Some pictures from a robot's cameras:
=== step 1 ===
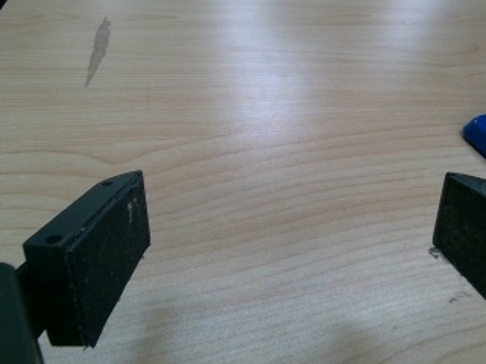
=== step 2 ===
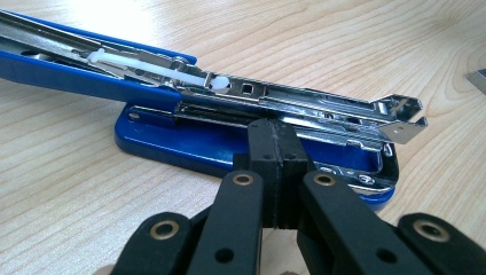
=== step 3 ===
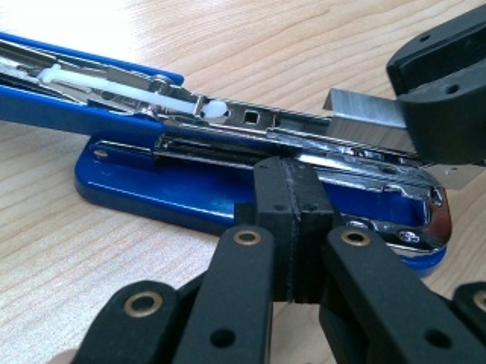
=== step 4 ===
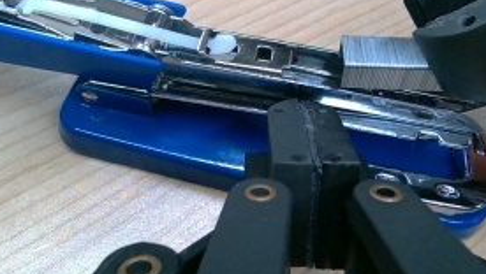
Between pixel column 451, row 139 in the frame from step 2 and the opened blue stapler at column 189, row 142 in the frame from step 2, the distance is 158 mm.
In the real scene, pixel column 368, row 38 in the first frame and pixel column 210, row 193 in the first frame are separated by 206 mm, point to point.
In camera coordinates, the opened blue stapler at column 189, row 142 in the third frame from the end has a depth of 112 mm.
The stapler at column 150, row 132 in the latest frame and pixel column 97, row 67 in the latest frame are 23 mm apart.
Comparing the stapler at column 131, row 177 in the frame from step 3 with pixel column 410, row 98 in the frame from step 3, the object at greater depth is the stapler at column 131, row 177 in the frame from step 3.
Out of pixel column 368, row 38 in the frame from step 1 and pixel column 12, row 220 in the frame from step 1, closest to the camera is pixel column 12, row 220 in the frame from step 1.
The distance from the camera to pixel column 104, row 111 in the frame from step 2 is 127 mm.
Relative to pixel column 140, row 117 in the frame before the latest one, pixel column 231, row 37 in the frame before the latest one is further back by 83 mm.
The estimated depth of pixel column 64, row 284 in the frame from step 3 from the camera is 100 mm.
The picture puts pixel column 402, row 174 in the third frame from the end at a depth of 132 mm.
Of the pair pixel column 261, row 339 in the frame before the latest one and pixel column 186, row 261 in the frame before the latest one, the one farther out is pixel column 186, row 261 in the frame before the latest one.
